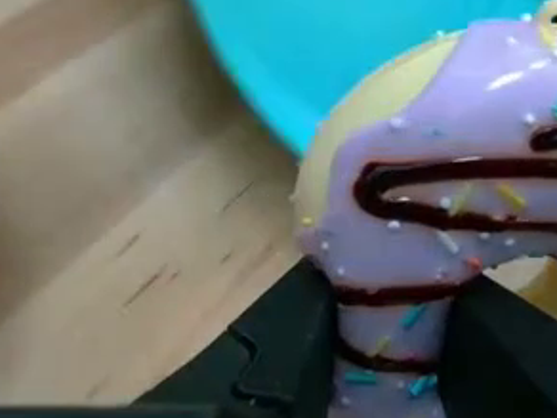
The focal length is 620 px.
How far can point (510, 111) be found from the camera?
78 mm

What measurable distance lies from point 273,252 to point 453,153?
0.461ft

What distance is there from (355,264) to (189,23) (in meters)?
0.13

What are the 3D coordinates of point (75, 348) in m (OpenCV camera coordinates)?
(-0.055, 0.038, 0.177)

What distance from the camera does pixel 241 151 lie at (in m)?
0.21

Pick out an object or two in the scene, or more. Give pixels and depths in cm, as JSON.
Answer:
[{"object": "lavender-iced donut", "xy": [542, 241], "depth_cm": 8.4}]

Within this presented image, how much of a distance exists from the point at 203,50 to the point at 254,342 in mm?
142

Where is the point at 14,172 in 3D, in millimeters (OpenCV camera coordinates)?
(-68, -10, 165)

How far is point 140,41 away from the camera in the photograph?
18.4 centimetres

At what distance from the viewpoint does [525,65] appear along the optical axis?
0.255 ft

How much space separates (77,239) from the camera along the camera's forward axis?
0.577 ft

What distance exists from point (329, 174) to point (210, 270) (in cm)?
12.3

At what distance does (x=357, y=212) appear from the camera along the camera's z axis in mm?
85

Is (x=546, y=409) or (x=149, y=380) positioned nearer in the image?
(x=546, y=409)

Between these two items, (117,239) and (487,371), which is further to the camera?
(117,239)

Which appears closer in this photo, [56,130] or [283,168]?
[56,130]

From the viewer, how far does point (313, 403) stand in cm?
7.3

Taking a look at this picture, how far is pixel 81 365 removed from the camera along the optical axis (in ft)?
0.58
